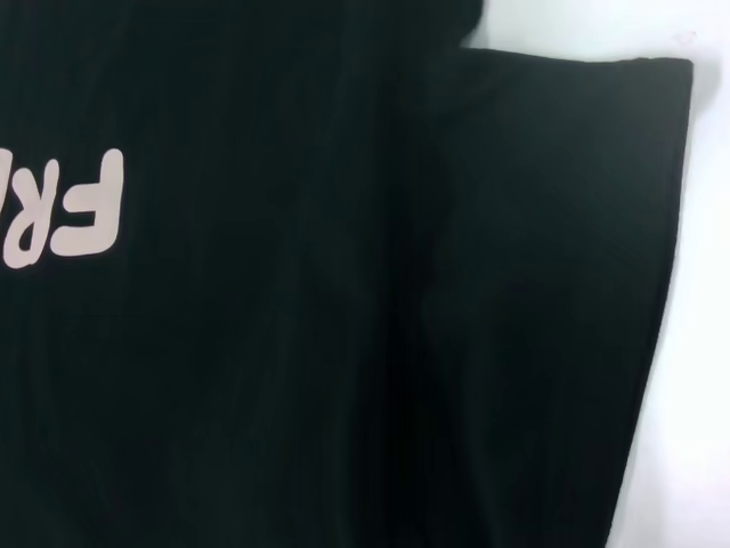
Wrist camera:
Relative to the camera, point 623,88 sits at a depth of 217 mm.
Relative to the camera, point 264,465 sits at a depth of 245 mm.
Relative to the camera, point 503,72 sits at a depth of 235 mm.
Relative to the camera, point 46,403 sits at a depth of 296 mm.
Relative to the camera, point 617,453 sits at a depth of 200 mm.
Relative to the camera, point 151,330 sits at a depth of 279 mm.
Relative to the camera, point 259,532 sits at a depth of 241 mm.
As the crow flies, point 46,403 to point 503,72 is 228 mm.
